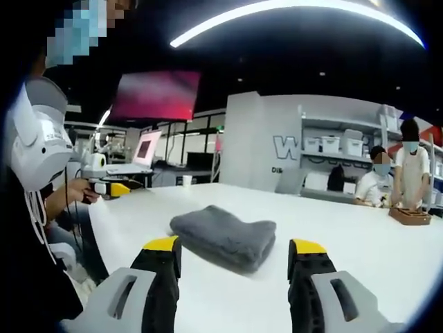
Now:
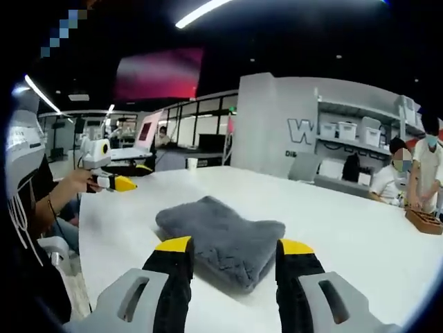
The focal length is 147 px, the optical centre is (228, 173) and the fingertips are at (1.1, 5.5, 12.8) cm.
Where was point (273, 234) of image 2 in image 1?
[268, 229]
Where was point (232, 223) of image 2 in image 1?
[234, 223]
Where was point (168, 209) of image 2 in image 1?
[180, 216]
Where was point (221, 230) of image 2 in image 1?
[228, 228]
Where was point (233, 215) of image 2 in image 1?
[234, 218]
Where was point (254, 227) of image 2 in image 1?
[252, 225]
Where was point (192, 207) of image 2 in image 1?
[200, 213]
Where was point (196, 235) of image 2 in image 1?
[207, 232]
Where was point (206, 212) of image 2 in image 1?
[212, 217]
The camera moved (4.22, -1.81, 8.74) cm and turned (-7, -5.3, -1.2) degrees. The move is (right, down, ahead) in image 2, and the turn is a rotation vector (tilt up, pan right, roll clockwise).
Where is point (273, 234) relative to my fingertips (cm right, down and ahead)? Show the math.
Same point in image 1: (268, 229)
Lens distortion: small
Without the rotation = (268, 229) rotated by (7, 5.3, 1.2) degrees = (280, 211)
Parallax in y = 211 - 234 = -23 px
Pixels from centre = 211 - 173 = 38 px
Depth = (focal length · move down - pixels from centre · move ahead) / parallax = (147 · (-1.81) - 38 · 8.74) / (-23) = (-266.07 - 332.12) / (-23) = -598.19 / (-23) = 26.0 cm
Right of the camera ≈ 8.8 cm
Down from the camera ≈ 11.8 cm
From the fingertips = (right, down, depth) - fingertips = (8.8, 11.8, 26.0) - (1.1, 5.5, 12.8) = (7.7, 6.3, 13.2) cm
Is that point where the fingertips would close? no
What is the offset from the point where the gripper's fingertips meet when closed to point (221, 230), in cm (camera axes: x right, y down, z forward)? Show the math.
Same point in image 1: (228, 228)
Lens distortion: small
Without the rotation = (228, 228) rotated by (7, 5.3, 1.2) degrees = (240, 209)
Parallax in y = 209 - 230 = -21 px
Pixels from centre = 209 - 173 = 36 px
Depth = (focal length · move down - pixels from centre · move ahead) / parallax = (147 · (-1.81) - 36 · 8.74) / (-21) = (-266.07 - 314.64) / (-21) = -580.71 / (-21) = 27.7 cm
Right of the camera ≈ -1.3 cm
Down from the camera ≈ 11.4 cm
From the fingertips = (right, down, depth) - fingertips = (-1.3, 11.4, 27.7) - (1.1, 5.5, 12.8) = (-2.4, 5.9, 14.9) cm
Is that point where the fingertips would close? no
